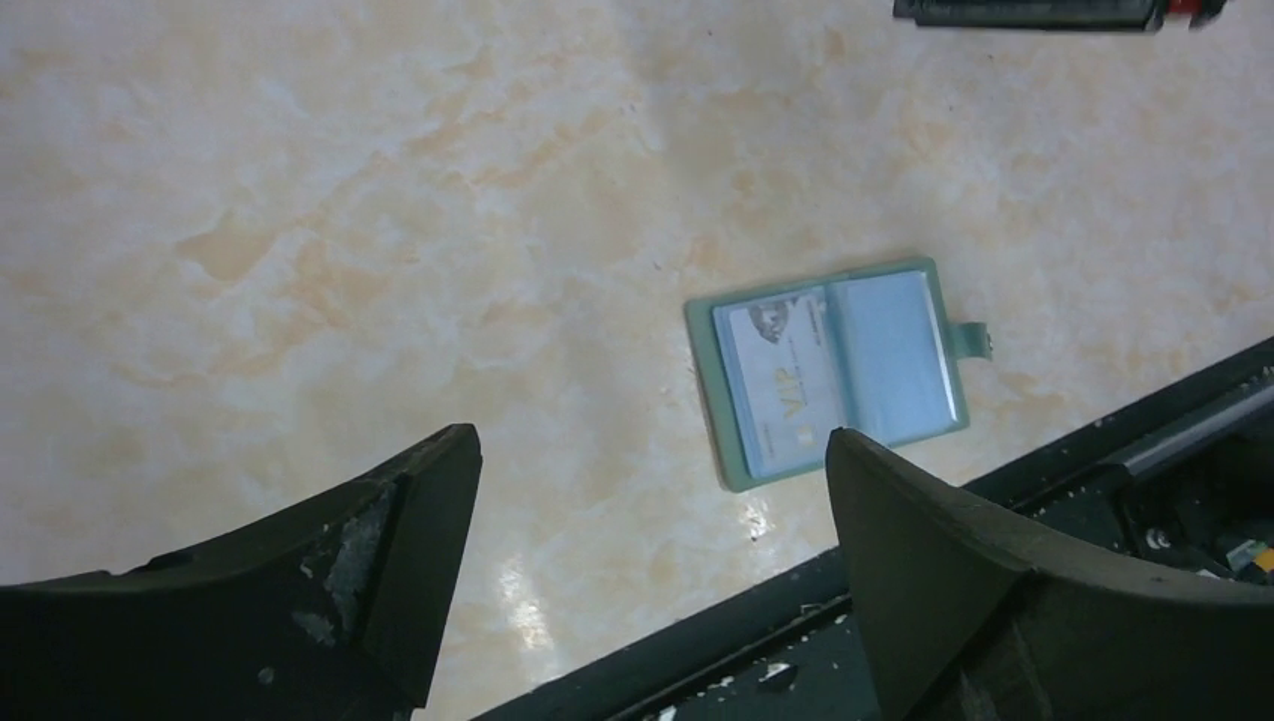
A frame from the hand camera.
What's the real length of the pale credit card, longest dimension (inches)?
3.6 inches

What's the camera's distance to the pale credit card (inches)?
13.9 inches

